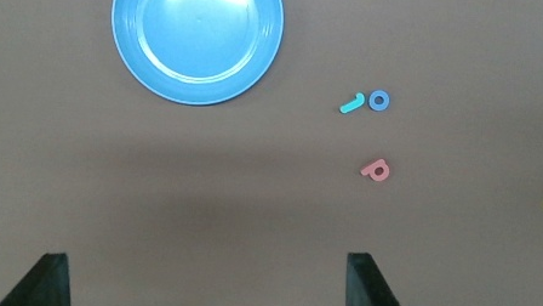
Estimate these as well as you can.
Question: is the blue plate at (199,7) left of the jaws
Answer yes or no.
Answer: Yes

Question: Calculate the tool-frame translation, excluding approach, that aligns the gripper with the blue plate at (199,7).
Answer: Left: 0.037 m and up: 0.119 m

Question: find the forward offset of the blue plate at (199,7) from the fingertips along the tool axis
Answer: Approximately 0.404 m

